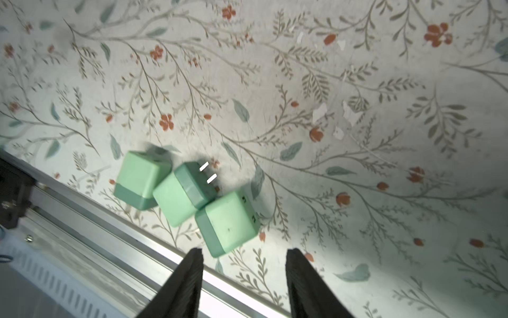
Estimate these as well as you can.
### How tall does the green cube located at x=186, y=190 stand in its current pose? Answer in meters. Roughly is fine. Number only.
0.03

